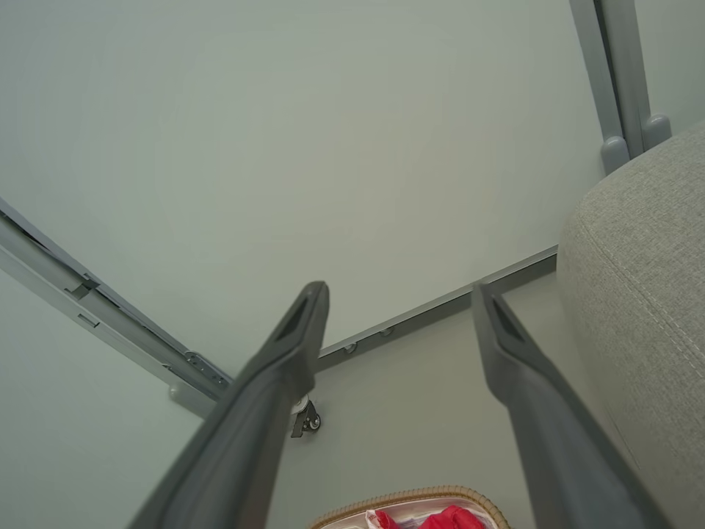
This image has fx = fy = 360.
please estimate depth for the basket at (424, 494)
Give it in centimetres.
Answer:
40.0cm.
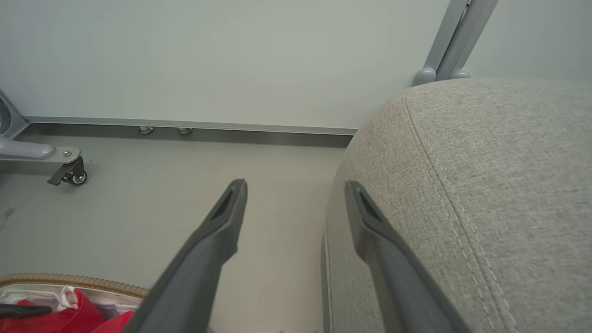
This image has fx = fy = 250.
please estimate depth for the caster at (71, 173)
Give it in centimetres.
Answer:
49.3cm.
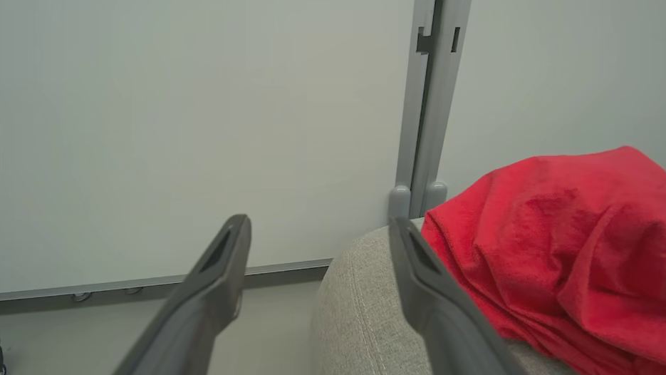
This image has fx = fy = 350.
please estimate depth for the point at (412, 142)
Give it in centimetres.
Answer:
60.7cm.
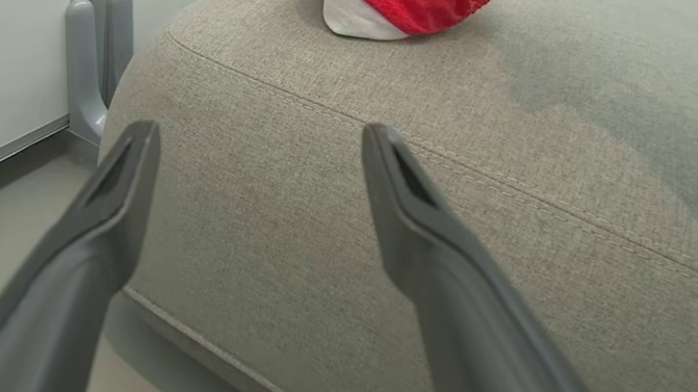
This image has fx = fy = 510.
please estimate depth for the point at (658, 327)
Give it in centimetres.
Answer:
27.5cm.
